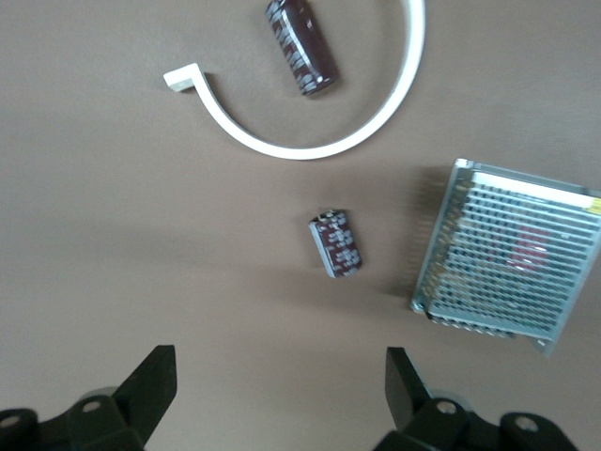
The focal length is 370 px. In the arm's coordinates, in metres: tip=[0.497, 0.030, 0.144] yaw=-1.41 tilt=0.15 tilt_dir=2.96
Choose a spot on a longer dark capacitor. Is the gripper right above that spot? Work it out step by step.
Longer dark capacitor: pixel (300, 45)
Where the gripper would land: (300, 263)
Error right in the image ~ 0.005 m
Error up in the image ~ 0.163 m
Image right, in the arm's axes = (cos(yaw), sin(yaw)) = (cos(-1.41), sin(-1.41)) = (0.160, -0.987)
Image up, in the arm's axes = (-sin(yaw), cos(yaw)) = (0.987, 0.160)
Move = error right * image right + error up * image up = 0.005 * (0.160, -0.987) + 0.163 * (0.987, 0.160) = (0.162, 0.021) m
Goal = tip + move = (0.497, 0.030) + (0.162, 0.021) = (0.659, 0.051) m
Distance to move = sqrt(0.162**2 + 0.021**2) = 0.163 m
Lined up (within 0.02 m)? 0.163 >= 0.02, so no
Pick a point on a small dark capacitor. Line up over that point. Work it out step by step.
Small dark capacitor: pixel (337, 242)
Where the gripper would land: (300, 263)
Error right in the image ~ 0.030 m
Error up in the image ~ 0.025 m
Image right, in the arm's axes = (cos(yaw), sin(yaw)) = (cos(-1.41), sin(-1.41)) = (0.160, -0.987)
Image up, in the arm's axes = (-sin(yaw), cos(yaw)) = (0.987, 0.160)
Move = error right * image right + error up * image up = 0.030 * (0.160, -0.987) + 0.025 * (0.987, 0.160) = (0.029, -0.026) m
Goal = tip + move = (0.497, 0.030) + (0.029, -0.026) = (0.526, 0.004) m
Distance to move = sqrt(0.029**2 + (-0.026)**2) = 0.039 m
Lined up to begin with (within 0.02 m)? 0.039 >= 0.02, so no
